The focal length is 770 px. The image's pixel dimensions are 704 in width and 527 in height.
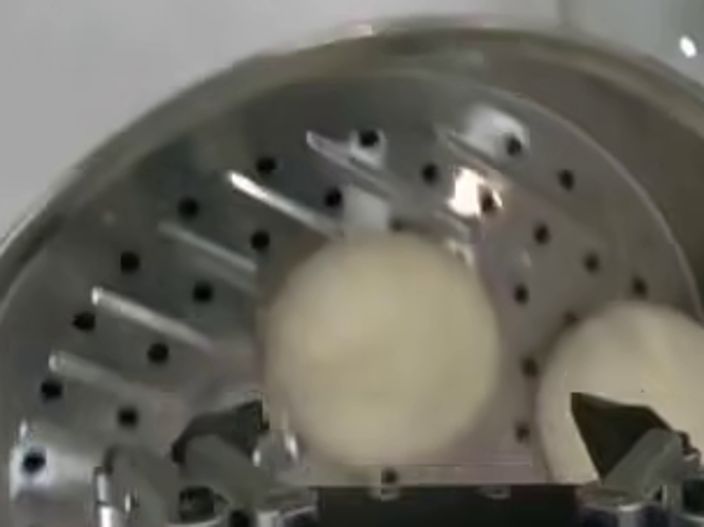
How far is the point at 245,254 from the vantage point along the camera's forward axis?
25.1cm

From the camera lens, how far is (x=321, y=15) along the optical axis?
39.4cm

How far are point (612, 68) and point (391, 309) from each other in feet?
0.30

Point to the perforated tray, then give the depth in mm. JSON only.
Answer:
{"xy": [149, 344], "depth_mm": 247}

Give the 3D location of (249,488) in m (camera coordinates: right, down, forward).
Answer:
(-0.021, 0.047, 0.162)

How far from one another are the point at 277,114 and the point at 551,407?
0.14m

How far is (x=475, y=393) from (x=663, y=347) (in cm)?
7.4

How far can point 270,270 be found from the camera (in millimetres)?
254

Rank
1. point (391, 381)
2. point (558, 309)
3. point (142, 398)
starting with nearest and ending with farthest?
point (391, 381), point (142, 398), point (558, 309)

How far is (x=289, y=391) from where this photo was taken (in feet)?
0.78

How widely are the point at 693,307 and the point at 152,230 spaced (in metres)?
0.20

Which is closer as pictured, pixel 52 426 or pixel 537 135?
pixel 52 426

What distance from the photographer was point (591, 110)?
0.852ft

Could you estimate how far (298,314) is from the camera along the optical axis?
0.23 metres

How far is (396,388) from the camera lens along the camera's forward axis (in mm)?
227

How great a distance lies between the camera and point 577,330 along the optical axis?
0.914 ft

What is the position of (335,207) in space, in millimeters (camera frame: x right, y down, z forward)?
(-5, -19, 256)

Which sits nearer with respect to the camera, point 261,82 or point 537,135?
point 261,82
